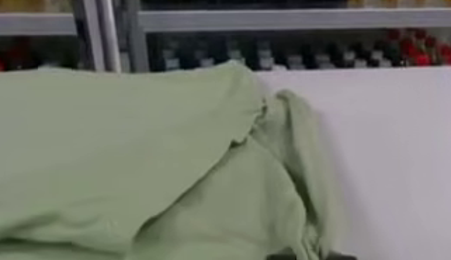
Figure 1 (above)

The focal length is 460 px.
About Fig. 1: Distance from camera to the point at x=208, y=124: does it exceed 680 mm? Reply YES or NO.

NO

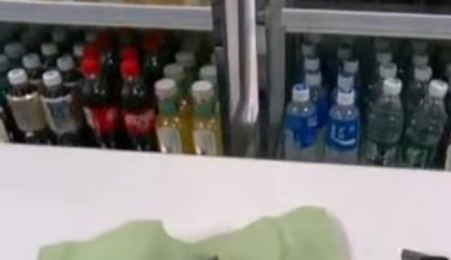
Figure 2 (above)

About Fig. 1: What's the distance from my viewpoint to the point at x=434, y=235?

roughly 230 mm

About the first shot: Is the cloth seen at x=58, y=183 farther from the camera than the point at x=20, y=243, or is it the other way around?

the cloth seen at x=58, y=183

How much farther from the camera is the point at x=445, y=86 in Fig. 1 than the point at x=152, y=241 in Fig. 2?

175 mm

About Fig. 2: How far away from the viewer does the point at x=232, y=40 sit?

roughly 686 mm

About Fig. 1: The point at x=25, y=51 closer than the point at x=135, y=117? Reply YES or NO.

NO

